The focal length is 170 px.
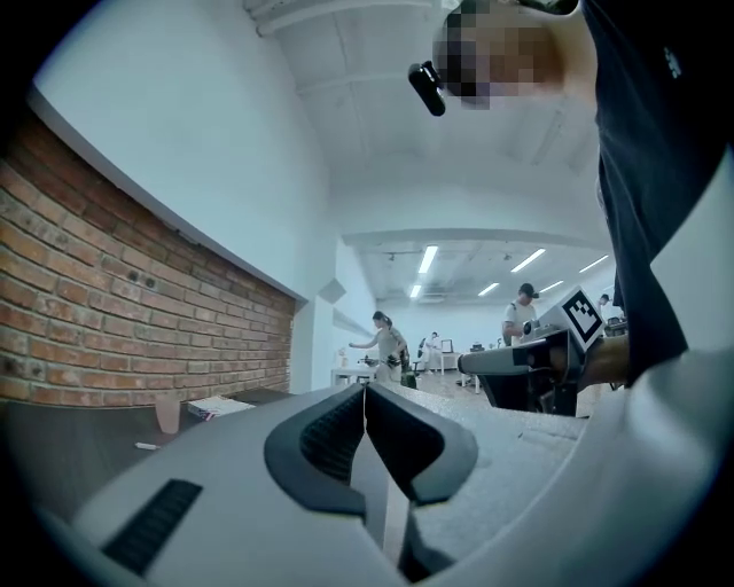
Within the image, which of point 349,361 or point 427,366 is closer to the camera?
point 349,361

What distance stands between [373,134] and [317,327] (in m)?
2.260

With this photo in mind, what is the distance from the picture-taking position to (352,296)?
2.898m

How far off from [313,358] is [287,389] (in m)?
0.338

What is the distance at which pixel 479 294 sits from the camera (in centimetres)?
467.5

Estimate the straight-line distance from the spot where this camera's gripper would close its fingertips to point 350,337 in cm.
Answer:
328.4

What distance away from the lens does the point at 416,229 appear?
1.588 metres

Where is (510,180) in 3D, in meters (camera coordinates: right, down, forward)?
(1.826, -1.448, 1.558)

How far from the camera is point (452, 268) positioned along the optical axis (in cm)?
412.6

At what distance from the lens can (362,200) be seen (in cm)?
178.2

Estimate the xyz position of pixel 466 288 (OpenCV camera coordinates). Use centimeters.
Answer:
(303.3, -20.3, 481.5)

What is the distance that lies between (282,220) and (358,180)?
1.312 meters

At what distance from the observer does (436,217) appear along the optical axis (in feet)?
5.184

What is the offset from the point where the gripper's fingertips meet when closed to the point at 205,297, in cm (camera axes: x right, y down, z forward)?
(-75.3, -4.2, 52.6)

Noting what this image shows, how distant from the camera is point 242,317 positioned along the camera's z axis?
86.6 cm

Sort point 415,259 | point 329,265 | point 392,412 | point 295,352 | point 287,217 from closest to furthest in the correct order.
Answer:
point 392,412 → point 287,217 → point 295,352 → point 329,265 → point 415,259

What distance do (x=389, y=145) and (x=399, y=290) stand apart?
3.874m

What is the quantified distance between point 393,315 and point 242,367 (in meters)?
4.726

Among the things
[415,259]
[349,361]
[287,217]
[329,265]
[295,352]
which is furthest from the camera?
[415,259]

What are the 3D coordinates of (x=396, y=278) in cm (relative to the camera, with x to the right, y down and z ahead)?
(84.1, -47.5, 476.0)

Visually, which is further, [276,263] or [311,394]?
[276,263]

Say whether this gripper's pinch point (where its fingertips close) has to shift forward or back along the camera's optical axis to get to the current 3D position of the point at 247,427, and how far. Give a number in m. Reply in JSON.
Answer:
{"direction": "back", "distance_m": 0.060}

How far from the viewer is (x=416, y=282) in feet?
16.039

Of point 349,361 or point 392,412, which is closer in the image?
point 392,412

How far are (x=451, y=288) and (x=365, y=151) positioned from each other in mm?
4393

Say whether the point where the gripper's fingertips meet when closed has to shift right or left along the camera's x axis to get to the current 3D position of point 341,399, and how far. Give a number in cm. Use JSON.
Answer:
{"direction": "left", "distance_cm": 2.1}

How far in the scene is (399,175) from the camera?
1.796m
